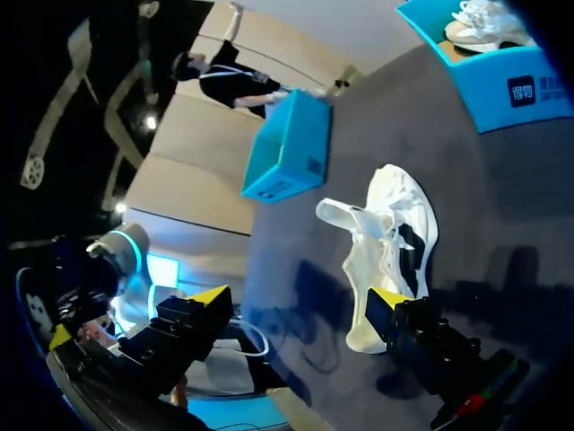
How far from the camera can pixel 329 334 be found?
14.55 inches

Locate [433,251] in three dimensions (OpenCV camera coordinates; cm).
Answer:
(20.2, 4.7, 23.1)

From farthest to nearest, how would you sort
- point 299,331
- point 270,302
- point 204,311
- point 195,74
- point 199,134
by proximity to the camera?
point 199,134 → point 195,74 → point 270,302 → point 299,331 → point 204,311

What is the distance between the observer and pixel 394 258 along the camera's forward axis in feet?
0.644

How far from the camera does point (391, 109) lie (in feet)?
1.124

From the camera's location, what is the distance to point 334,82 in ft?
6.268

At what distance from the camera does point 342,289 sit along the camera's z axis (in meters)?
0.376

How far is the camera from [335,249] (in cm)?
42.3

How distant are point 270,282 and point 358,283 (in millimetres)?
496

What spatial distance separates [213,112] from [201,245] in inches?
61.99

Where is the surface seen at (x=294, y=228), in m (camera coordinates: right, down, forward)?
(-0.017, 0.025, 0.602)

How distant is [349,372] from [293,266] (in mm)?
345

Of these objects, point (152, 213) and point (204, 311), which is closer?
point (204, 311)

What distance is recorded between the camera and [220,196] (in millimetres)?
1869

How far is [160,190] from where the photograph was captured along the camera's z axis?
150.2cm

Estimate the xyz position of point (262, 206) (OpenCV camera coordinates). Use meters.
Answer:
(-0.185, -0.068, 0.917)

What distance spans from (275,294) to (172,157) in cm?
200.3

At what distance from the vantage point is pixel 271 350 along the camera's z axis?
0.566 meters

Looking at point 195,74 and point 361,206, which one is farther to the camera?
point 195,74

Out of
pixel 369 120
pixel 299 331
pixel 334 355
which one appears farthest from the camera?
pixel 299 331

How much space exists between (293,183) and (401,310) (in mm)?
504

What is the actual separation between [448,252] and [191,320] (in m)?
0.300

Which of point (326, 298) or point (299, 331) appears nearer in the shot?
point (326, 298)
